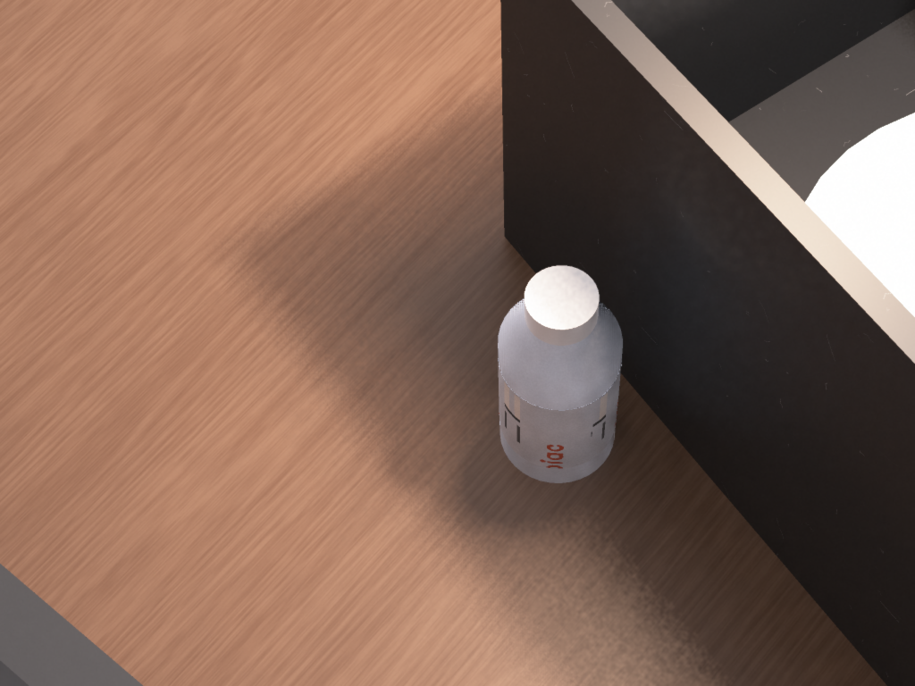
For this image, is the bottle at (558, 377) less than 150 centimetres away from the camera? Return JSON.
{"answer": true}

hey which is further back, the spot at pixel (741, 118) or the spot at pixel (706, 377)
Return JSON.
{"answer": "spot at pixel (741, 118)"}

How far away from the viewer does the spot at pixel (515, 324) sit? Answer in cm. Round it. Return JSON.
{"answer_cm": 80}

